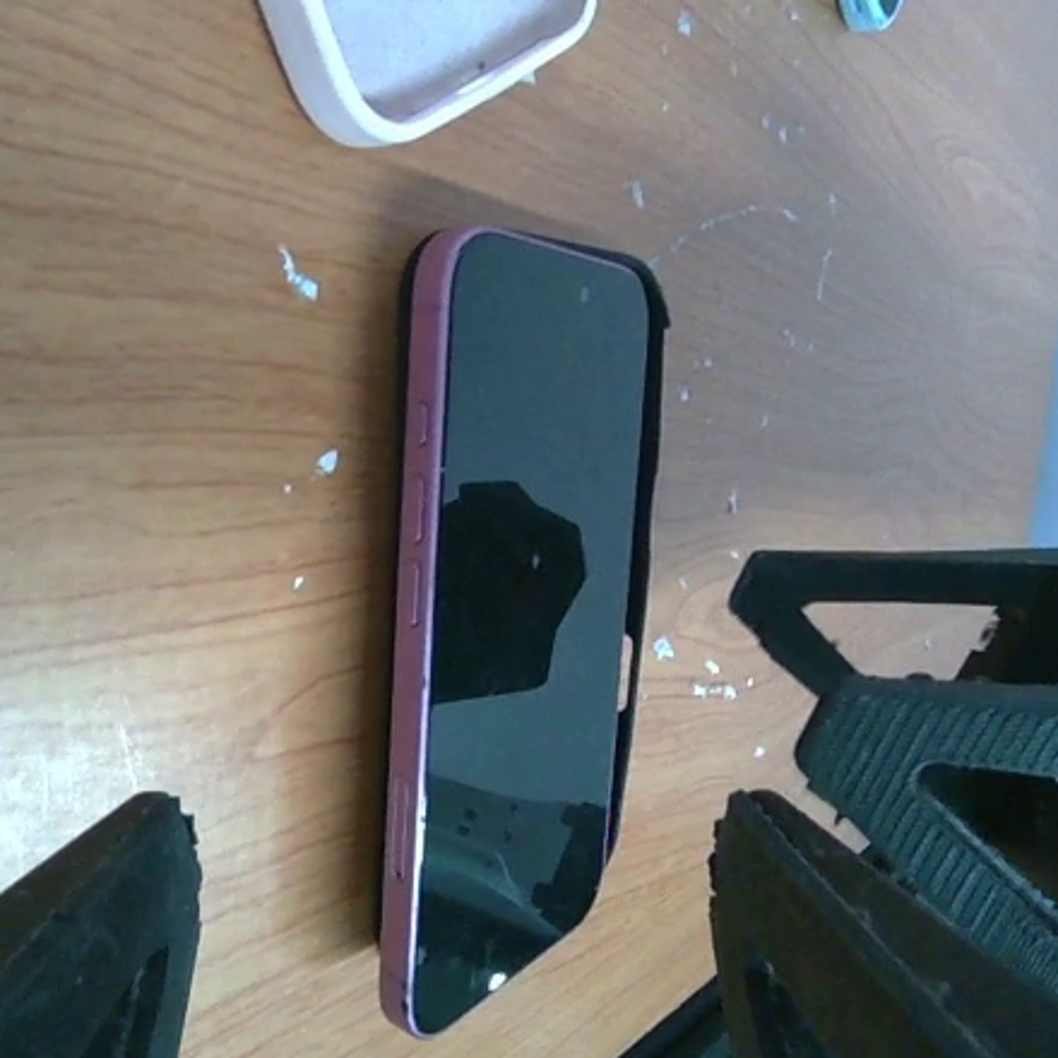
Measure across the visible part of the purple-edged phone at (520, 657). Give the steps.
Actual span ≈ 14.6 cm
Edges: (508, 980), (536, 238)
Apparent span = sqrt((536 - 508)^2 + (980 - 238)^2) = 743 px
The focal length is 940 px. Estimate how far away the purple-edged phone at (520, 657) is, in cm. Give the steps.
Distance from the camera = focal length * actual span / apparent span = 940 * 14.6 / 743 = 18.5 cm
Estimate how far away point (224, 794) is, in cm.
15.6
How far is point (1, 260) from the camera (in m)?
0.118
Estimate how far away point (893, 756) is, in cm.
12.7
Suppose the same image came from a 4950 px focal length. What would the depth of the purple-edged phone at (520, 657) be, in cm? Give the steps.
Distance from the camera = focal length * actual span / apparent span = 4950 * 14.6 / 743 = 97.3 cm
